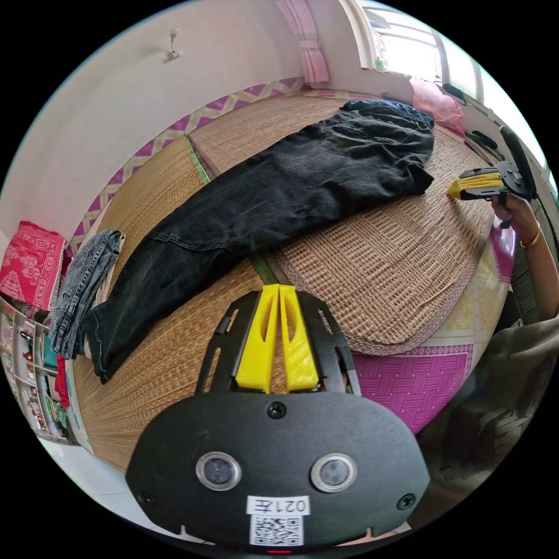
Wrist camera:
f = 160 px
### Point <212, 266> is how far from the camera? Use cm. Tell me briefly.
Point <212, 266> is at a depth of 21.3 centimetres.

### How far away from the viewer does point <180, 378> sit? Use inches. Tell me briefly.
The distance between the lens and point <180, 378> is 6.9 inches.

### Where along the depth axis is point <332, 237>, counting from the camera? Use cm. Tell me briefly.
Point <332, 237> lies at roughly 22.1 centimetres from the camera.

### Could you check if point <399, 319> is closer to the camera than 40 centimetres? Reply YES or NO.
YES

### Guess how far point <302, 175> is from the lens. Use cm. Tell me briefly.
The camera sees point <302, 175> at a depth of 27.4 centimetres.

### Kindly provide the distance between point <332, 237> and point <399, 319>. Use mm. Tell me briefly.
The 3D distance between point <332, 237> and point <399, 319> comes to 140 millimetres.

